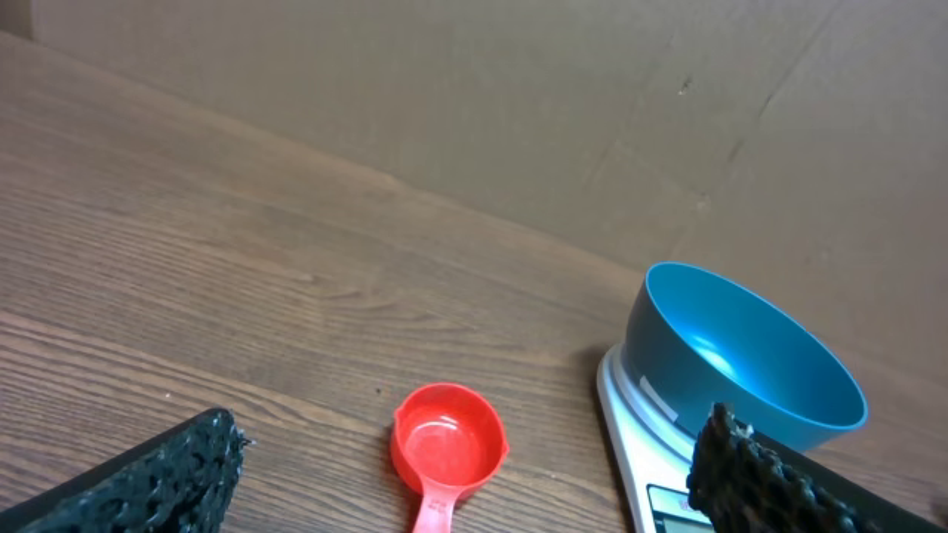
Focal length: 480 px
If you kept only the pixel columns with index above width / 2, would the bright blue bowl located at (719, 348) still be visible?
yes

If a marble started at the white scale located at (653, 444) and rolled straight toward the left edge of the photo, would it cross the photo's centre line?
yes

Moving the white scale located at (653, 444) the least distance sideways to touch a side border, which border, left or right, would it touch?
right

